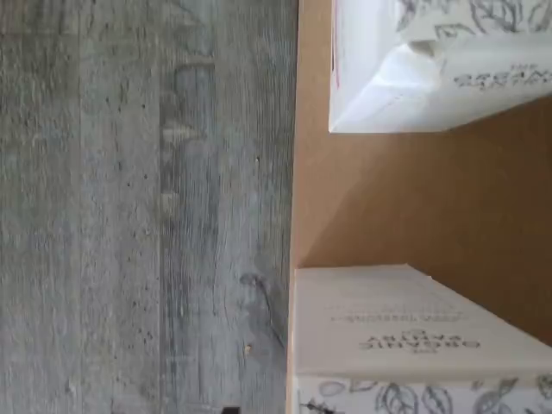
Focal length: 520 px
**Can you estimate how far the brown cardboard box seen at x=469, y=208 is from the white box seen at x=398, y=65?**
7.2 inches

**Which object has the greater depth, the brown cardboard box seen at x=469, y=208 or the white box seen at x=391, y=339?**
the brown cardboard box

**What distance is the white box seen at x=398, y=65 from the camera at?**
5.1 inches

